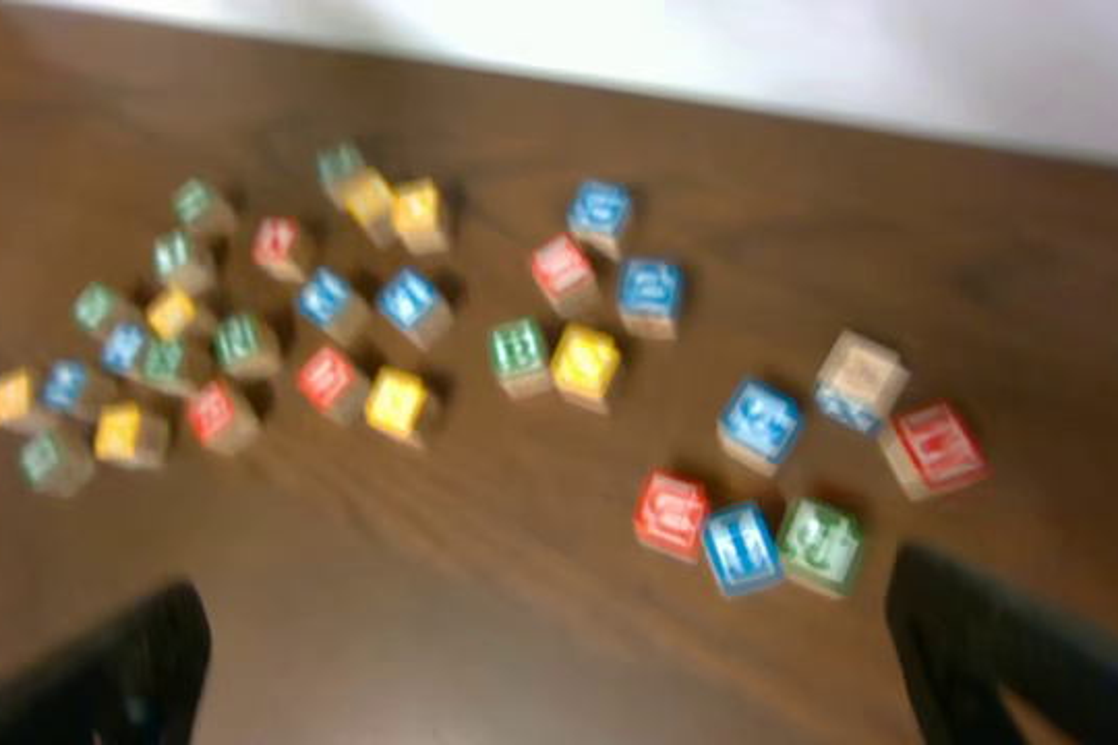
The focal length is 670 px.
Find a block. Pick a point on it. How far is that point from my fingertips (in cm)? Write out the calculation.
Where the fingertips would meet: pixel (524, 616), depth ≈ 9.5 cm
Block: pixel (930, 445), depth ≈ 31.9 cm
Ahead = object depth - fingertip depth = 31.9 - 9.5 = 22.4 cm
Right of the fingertips ≈ 19.4 cm
Down from the fingertips ≈ 0.2 cm
Distance = sqrt(ahead^2 + right^2 + down^2) = sqrt(22.4^2 + 19.4^2 + 0.2^2) = 29.6 cm
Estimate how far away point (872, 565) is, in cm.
33.4
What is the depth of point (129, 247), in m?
0.550
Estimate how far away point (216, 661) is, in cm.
40.5
